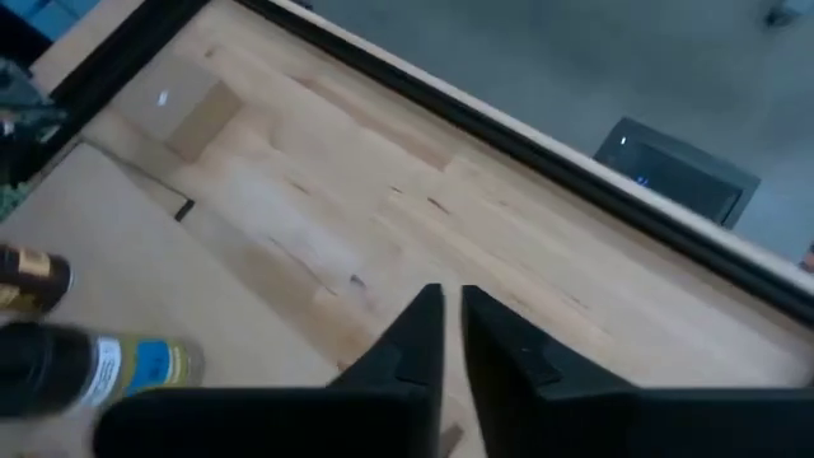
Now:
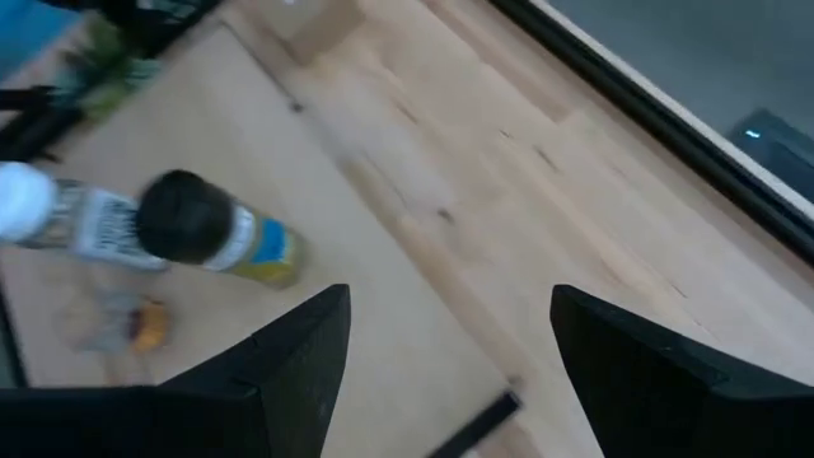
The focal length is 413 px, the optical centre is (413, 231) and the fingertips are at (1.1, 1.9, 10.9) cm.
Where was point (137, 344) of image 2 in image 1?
out of view
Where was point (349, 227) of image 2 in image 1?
[242, 324]
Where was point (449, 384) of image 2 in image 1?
out of view
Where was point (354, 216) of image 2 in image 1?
[246, 313]
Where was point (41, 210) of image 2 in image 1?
out of view
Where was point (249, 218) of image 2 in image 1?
[112, 349]
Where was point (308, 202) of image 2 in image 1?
[197, 309]
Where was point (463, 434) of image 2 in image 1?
out of view
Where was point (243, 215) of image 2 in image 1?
[105, 349]
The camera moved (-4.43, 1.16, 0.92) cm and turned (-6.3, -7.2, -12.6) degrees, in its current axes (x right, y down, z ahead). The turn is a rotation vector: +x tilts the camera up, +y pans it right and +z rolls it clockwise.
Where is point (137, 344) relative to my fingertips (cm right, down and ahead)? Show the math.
Same point in image 1: out of view, so can't triangulate
Depth ≈ 27.7 cm
Right of the camera ≈ -18.7 cm
Down from the camera ≈ 7.7 cm
From the fingertips = (right, down, depth) − fingertips = (-18.7, 7.7, 27.7) − (1.1, 1.9, 10.9) = (-19.8, 5.8, 16.8) cm
Between the fingers? no
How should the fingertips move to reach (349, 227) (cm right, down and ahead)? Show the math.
Same point in image 1: (242, 324)
Lens distortion: small
Without the rotation = (242, 324) rotated by (6.3, 7.2, 12.6) degrees = (291, 243)
Shift in x = 291 − 349 = -58 px
Pixels from centre = 291 − 413 = -122 px
Depth = (focal length × move right − pixels from centre × move ahead) ÷ shift = (413 × (-4.43) − (-122) × 0.92) ÷ (-58) = (-1829.59 − (-112.24)) ÷ (-58) = -1717.35 ÷ (-58) = 29.6 cm
Right of the camera = (x − centre x) × depth ÷ focal length = (349 − 413) × 29.6 ÷ 413 = -4.6 cm
Down from the camera = (y − centre y) × depth ÷ focal length = (227 − 231) × 29.6 ÷ 413 = -0.3 cm
From the fingertips = (right, down, depth) − fingertips = (-4.6, -0.3, 29.6) − (1.1, 1.9, 10.9) = (-5.7, -2.2, 18.7) cm
Between the fingers? no
